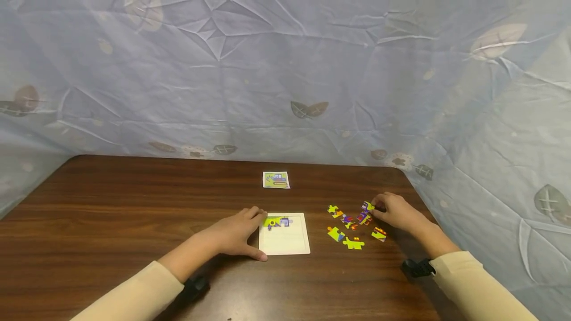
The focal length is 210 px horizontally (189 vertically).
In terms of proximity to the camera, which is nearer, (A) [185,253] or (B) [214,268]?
(A) [185,253]

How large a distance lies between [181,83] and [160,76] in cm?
3.9

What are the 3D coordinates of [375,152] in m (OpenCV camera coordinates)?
(0.276, -0.027, 0.661)

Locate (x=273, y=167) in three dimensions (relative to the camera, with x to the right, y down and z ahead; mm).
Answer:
(-38, 27, 666)

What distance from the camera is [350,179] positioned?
2.157 ft

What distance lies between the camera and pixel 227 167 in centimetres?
64.4

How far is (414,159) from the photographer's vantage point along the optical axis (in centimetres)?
65.2

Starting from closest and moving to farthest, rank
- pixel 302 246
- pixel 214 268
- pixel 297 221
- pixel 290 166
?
1. pixel 214 268
2. pixel 302 246
3. pixel 297 221
4. pixel 290 166

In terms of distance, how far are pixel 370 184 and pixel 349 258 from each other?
0.275m

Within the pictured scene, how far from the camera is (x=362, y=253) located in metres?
0.474

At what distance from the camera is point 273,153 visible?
65.0 cm

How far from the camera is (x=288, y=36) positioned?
1.261ft

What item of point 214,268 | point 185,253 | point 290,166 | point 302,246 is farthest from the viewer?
point 290,166

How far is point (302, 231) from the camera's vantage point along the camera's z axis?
0.497 metres

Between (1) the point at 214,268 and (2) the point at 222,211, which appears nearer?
(1) the point at 214,268

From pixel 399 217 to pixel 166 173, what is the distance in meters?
0.609

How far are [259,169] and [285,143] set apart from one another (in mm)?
123

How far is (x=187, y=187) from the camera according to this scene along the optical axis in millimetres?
578

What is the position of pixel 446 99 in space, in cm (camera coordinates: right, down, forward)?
(37.1, -15.4, 49.5)

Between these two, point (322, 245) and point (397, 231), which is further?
point (397, 231)

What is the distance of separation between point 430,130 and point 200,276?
650 millimetres

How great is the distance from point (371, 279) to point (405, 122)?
0.423m

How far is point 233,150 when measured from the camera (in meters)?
0.618
